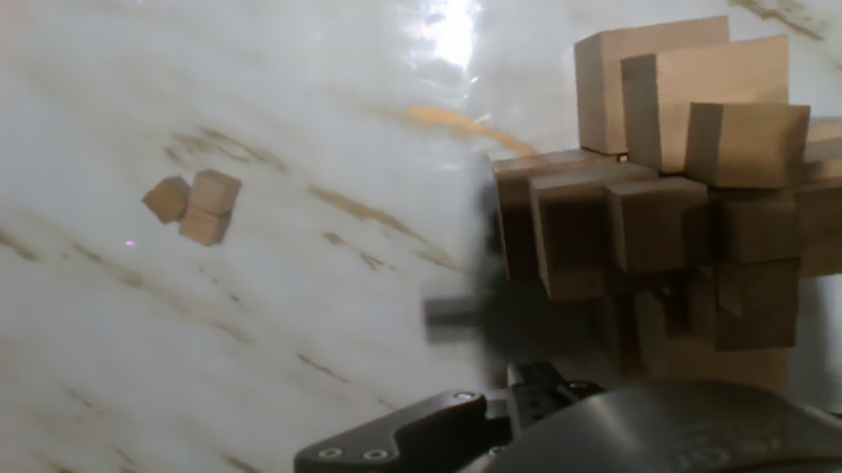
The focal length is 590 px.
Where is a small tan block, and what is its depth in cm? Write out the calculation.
Location: (165, 199)
Edges: (156, 214), (187, 182)
Span in the image = √((187 − 156)² + (214 − 182)²) = 45 px
Real span ≈ 2.6 cm
Distance from the camera = focal length × real span ÷ span in the image = 590 × 2.6 ÷ 45 = 34.1 cm
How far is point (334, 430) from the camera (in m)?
0.397
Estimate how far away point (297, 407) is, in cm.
39.5
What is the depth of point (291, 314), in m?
0.380
